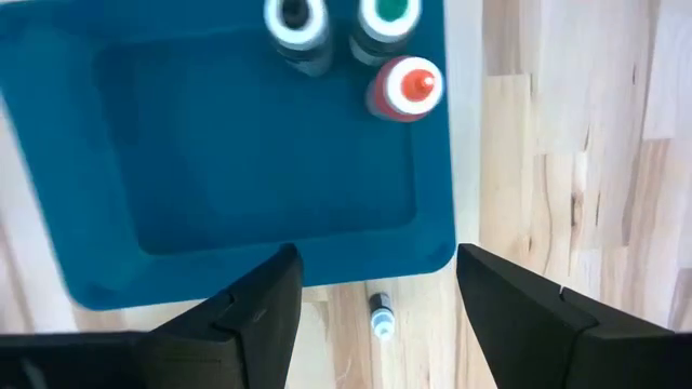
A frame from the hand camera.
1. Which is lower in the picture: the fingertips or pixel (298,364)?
Pixel (298,364)
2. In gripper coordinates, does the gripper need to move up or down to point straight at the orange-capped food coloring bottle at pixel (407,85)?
Up
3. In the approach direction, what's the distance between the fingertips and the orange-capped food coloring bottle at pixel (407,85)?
8 centimeters
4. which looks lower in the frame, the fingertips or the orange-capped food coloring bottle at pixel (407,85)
The fingertips
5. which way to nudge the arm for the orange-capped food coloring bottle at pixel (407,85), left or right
Right
